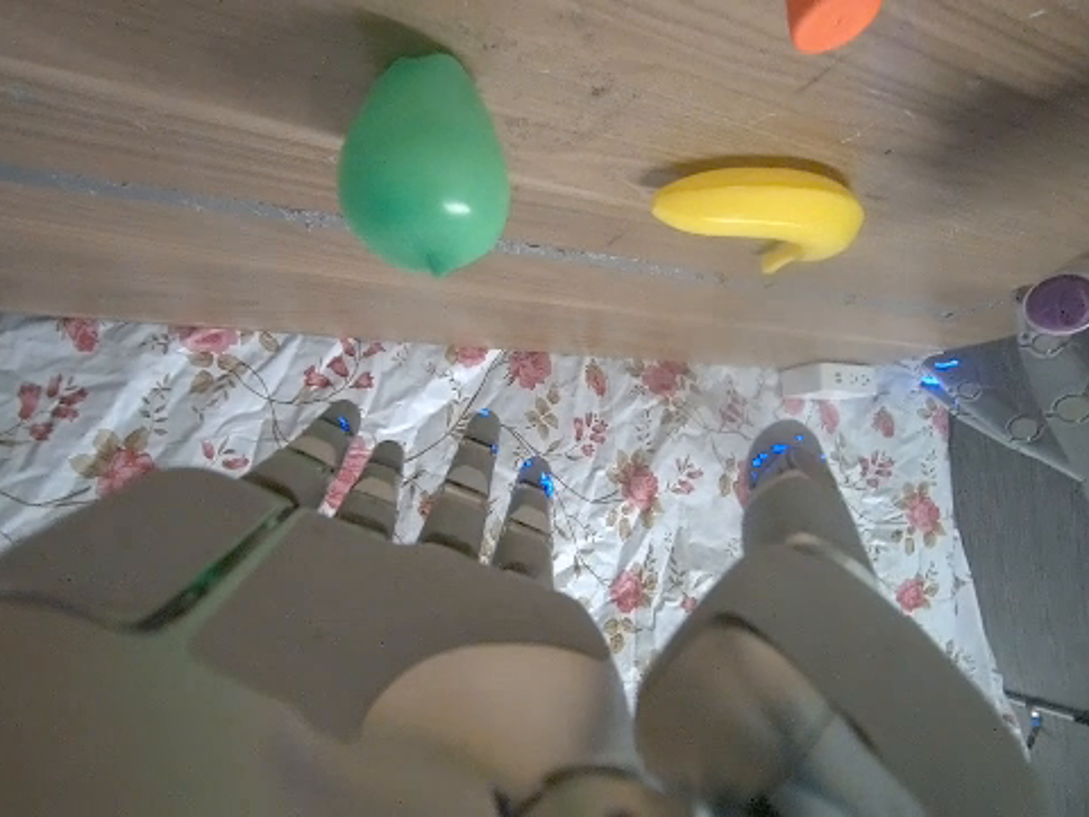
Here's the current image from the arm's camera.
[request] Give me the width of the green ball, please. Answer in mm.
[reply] 64 millimetres.
